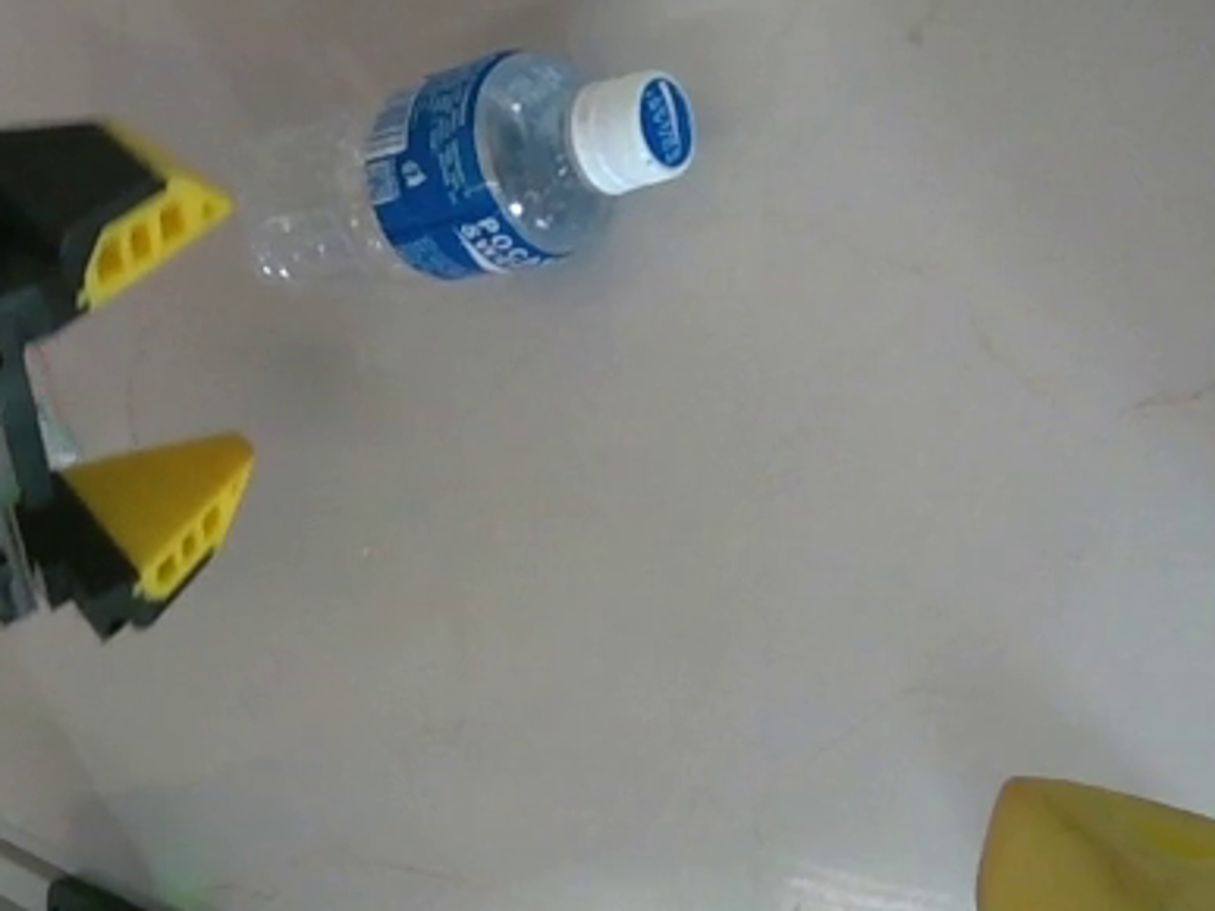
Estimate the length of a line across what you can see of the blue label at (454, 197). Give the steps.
Real span ≈ 5.8 cm
Endpoints: (427, 80), (473, 276)
Span in pixels = √((473 - 427)² + (276 - 80)²) = 201 px
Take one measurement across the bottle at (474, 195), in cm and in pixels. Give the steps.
Real span ≈ 6.0 cm
Endpoints: (446, 69), (492, 271)
Span in pixels = √((492 - 446)² + (271 - 69)²) = 207 px
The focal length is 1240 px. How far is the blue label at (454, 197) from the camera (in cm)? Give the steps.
Depth = focal length · real span / span in pixels = 1240 · 5.8 / 201 = 35.8 cm
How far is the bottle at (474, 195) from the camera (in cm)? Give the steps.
Depth = focal length · real span / span in pixels = 1240 · 6.0 / 207 = 35.9 cm
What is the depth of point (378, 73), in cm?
46.3
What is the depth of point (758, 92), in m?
0.350
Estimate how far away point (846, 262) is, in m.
0.329
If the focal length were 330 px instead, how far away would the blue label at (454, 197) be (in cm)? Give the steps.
Depth = focal length · real span / span in pixels = 330 · 5.8 / 201 = 9.5 cm
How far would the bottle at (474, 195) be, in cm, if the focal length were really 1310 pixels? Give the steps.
Depth = focal length · real span / span in pixels = 1310 · 6.0 / 207 = 38.0 cm
